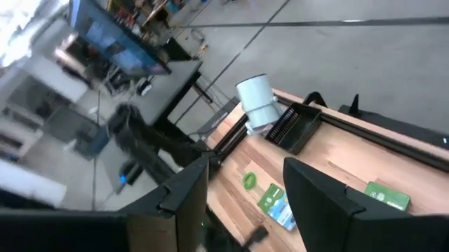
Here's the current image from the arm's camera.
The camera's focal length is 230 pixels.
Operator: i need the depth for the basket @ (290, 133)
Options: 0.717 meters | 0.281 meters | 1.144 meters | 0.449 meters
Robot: 0.717 meters
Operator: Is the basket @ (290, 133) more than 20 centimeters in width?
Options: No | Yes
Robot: No
